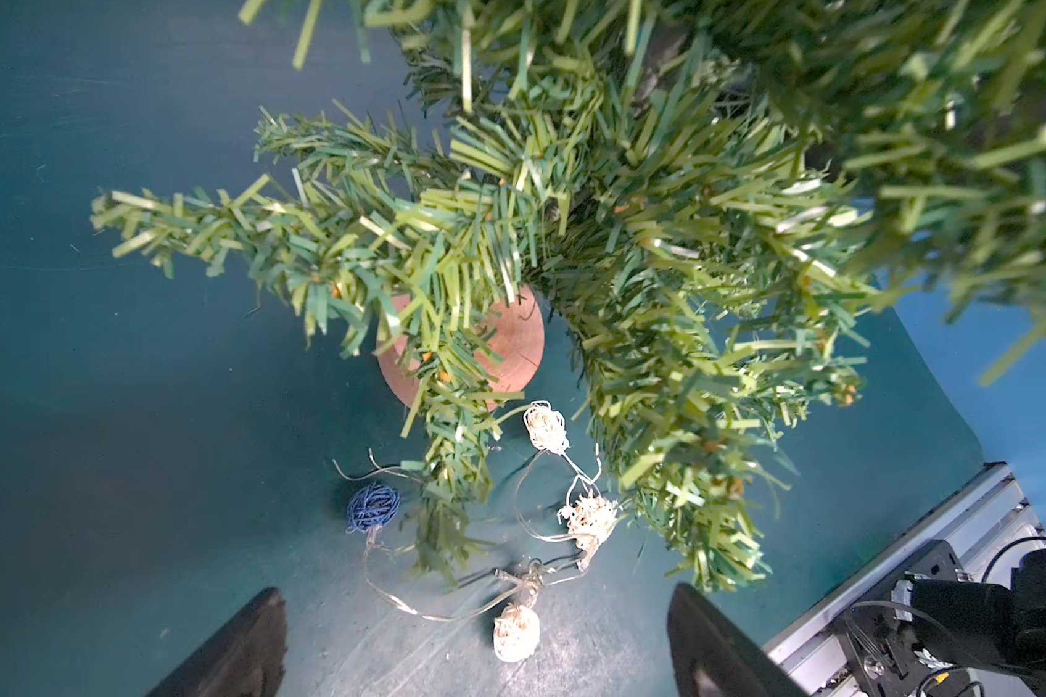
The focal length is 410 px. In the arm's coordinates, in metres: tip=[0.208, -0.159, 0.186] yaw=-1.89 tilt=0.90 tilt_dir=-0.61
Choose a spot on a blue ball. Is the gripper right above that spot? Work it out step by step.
Blue ball: at (373, 506)
Where the gripper would land: (378, 553)
Error right in the image ~ -0.007 m
Error up in the image ~ 0.024 m
Image right, in the arm's axes = (cos(yaw), sin(yaw)) = (cos(-1.89), sin(-1.89)) = (-0.314, -0.949)
Image up, in the arm's axes = (-sin(yaw), cos(yaw)) = (0.949, -0.314)
Move = error right * image right + error up * image up = -0.007 * (-0.314, -0.949) + 0.024 * (0.949, -0.314) = (0.025, -0.001) m
Target = tip + move = (0.208, -0.159) + (0.025, -0.001) = (0.233, -0.160) m
Length of the move = sqrt(0.025**2 + (-0.001)**2) = 0.025 m
Lined up (within 0.02 m)? 0.025 >= 0.02, so no
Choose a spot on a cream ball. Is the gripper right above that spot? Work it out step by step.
Cream ball: at (515, 633)
Where the gripper would land: (378, 553)
Error right in the image ~ 0.081 m
Error up in the image ~ -0.042 m
Image right, in the arm's axes = (cos(yaw), sin(yaw)) = (cos(-1.89), sin(-1.89)) = (-0.314, -0.949)
Image up, in the arm's axes = (-sin(yaw), cos(yaw)) = (0.949, -0.314)
Move = error right * image right + error up * image up = 0.081 * (-0.314, -0.949) + (-0.042) * (0.949, -0.314) = (-0.065, -0.064) m
Target = tip + move = (0.208, -0.159) + (-0.065, -0.064) = (0.143, -0.223) m
Length of the move = sqrt((-0.065)**2 + (-0.064)**2) = 0.091 m
Lined up (within 0.02 m)? 0.091 >= 0.02, so no
